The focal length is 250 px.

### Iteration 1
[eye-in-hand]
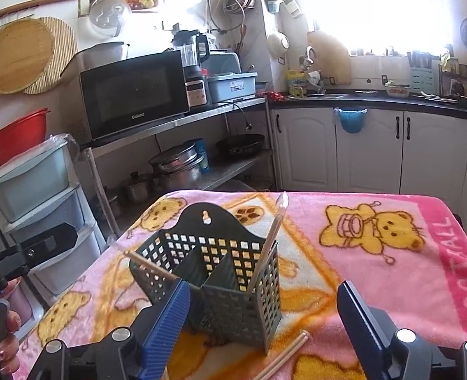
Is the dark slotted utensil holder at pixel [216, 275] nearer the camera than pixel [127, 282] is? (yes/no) yes
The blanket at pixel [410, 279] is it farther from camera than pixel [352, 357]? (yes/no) yes
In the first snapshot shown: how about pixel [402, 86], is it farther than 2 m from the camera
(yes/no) no

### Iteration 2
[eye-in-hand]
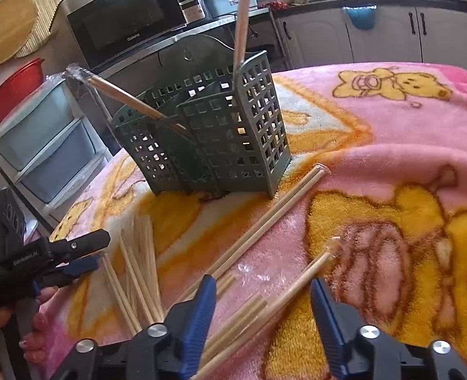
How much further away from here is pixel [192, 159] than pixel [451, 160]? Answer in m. Along the viewing axis, pixel [192, 159] lies beyond pixel [451, 160] by 0.095 m.
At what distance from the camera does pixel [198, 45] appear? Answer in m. The camera sees pixel [198, 45] at a depth of 0.236 m.
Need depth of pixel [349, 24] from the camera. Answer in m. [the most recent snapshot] Measured from the camera, pixel [349, 24] is 1.077 m away.
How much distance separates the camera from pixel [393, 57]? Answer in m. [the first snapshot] The distance from the camera to pixel [393, 57] comes out to 1.410 m.
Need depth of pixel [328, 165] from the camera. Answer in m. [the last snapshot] Measured from the camera, pixel [328, 165] is 0.232 m away.
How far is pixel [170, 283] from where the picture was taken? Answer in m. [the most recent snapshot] By my estimate, pixel [170, 283] is 0.202 m from the camera.
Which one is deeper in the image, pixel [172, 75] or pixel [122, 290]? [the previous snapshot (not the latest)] Of the pair pixel [122, 290] and pixel [172, 75], the one farther out is pixel [172, 75].
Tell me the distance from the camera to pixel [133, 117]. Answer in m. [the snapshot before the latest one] The camera sees pixel [133, 117] at a depth of 0.843 m.
